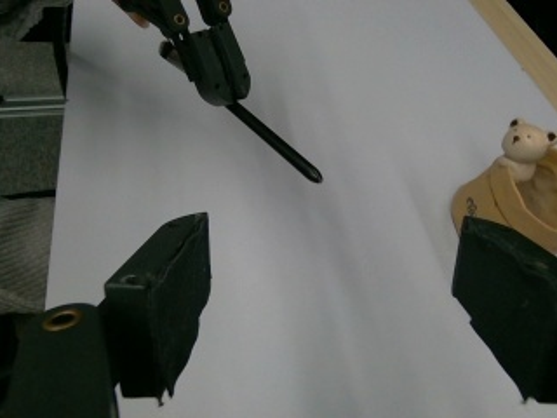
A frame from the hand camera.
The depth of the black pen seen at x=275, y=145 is 0.202 m.
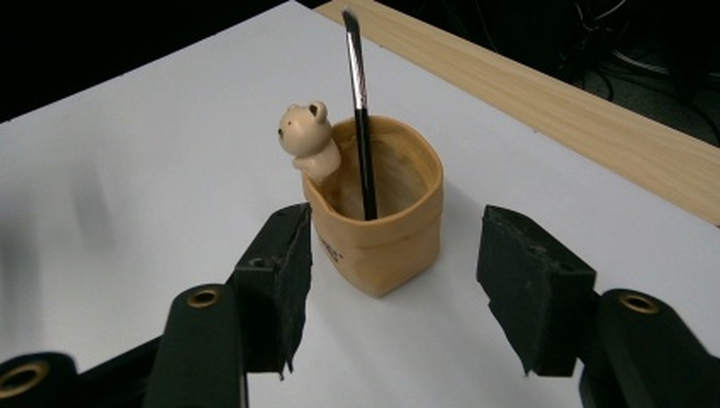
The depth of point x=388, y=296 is 0.222 m.
